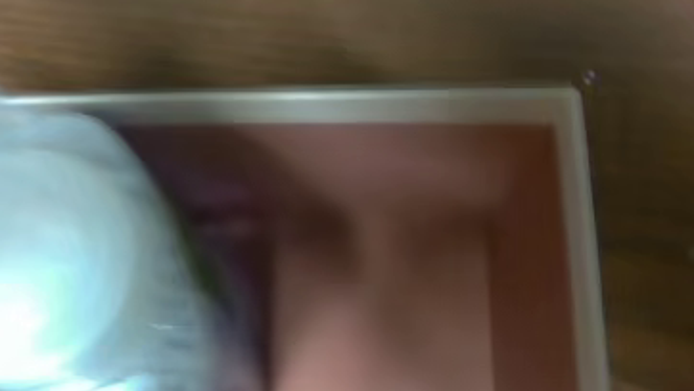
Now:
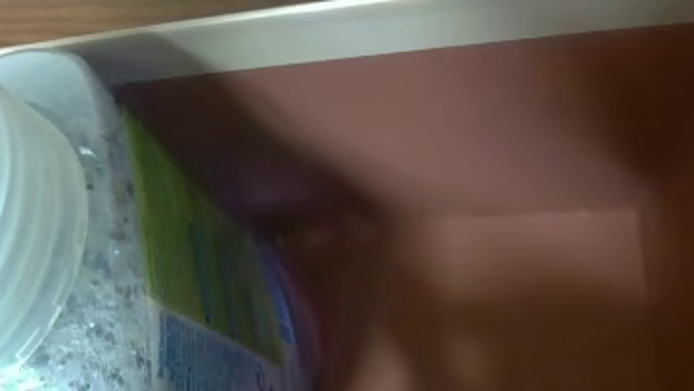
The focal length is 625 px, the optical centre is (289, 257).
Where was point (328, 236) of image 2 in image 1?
[252, 227]
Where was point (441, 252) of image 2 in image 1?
[342, 242]
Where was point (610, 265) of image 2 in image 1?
[464, 255]
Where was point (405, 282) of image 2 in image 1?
[314, 266]
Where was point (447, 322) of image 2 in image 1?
[346, 298]
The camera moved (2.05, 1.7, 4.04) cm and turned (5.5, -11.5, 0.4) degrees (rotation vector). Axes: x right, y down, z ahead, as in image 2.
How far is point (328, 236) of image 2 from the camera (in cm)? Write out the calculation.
Match in image 1: (252, 227)
Lens distortion: small
Without the rotation = (252, 227) rotated by (-5.5, 11.5, -0.4) degrees = (378, 287)
Parallax in y = 287 - 236 = 51 px
Pixels from centre = 287 - 257 = 30 px
Depth = (focal length * move down - pixels from centre * move ahead) / parallax = (625 * 1.7 - 30 * 4.04) / 51 = (1062.5 - 121.2) / 51 = 941.3 / 51 = 18.5 cm
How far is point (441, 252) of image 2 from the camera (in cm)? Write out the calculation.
Match in image 1: (342, 242)
Lens distortion: small
Without the rotation = (342, 242) rotated by (-5.5, 11.5, -0.4) degrees = (473, 302)
Parallax in y = 302 - 252 = 50 px
Pixels from centre = 302 - 257 = 45 px
Depth = (focal length * move down - pixels from centre * move ahead) / parallax = (625 * 1.7 - 45 * 4.04) / 50 = (1062.5 - 181.8) / 50 = 880.7 / 50 = 17.6 cm
